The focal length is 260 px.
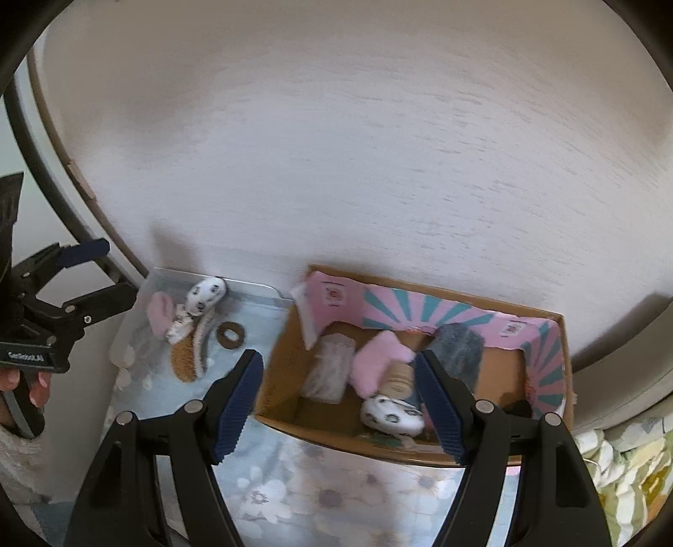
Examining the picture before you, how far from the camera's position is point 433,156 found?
16.1 cm

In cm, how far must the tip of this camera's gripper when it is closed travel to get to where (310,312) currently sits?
16.6

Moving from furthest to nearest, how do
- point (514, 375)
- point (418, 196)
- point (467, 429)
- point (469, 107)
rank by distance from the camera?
point (514, 375)
point (418, 196)
point (469, 107)
point (467, 429)

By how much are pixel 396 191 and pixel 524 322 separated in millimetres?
212

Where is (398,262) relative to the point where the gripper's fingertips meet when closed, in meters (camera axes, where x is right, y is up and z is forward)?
(0.062, 0.057, 0.124)

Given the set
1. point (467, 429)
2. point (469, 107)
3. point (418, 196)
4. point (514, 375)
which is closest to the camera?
point (467, 429)

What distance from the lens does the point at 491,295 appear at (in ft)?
0.81

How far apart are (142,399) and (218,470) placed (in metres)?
0.16

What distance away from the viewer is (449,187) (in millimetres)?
177

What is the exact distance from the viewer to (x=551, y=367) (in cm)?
20.5

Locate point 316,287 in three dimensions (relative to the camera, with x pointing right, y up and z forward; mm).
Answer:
(-21, -5, 290)

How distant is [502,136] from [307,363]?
0.30 m

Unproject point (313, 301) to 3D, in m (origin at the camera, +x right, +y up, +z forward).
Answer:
(-0.024, -0.021, 0.294)

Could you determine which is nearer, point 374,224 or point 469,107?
point 469,107

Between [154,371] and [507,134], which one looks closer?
[507,134]

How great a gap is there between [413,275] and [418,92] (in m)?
0.18

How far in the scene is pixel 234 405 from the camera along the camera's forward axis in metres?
0.08

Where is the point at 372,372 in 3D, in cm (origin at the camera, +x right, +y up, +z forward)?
(4.1, -9.9, 27.3)

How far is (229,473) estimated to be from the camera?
0.22m

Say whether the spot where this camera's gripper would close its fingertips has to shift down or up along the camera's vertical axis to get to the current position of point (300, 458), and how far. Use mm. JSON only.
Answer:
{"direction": "down", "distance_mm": 161}

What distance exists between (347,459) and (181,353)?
26.0 centimetres

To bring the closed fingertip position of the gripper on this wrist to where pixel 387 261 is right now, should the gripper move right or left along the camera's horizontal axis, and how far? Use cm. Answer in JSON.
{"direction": "right", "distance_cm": 5.1}

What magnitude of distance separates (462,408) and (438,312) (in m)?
0.21

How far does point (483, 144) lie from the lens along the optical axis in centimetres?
14.2

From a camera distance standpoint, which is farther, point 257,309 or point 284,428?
point 257,309

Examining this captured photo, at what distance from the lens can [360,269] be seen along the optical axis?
0.908 ft

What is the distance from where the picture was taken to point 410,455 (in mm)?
166
